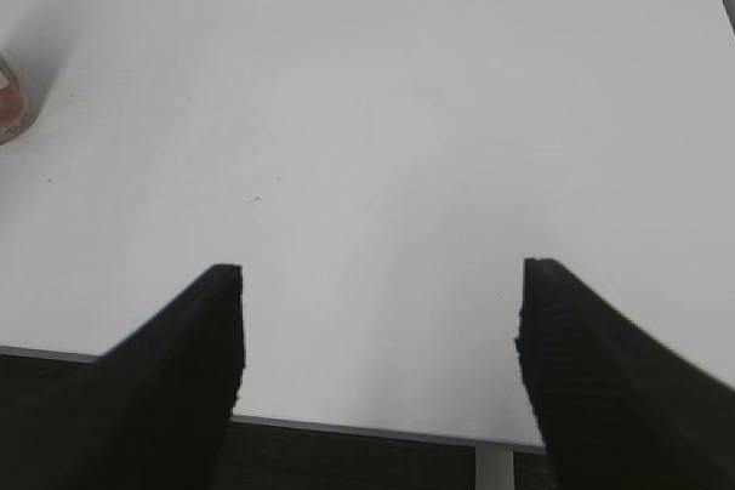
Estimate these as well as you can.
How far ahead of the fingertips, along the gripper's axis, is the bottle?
0.288 m
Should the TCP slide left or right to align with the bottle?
left
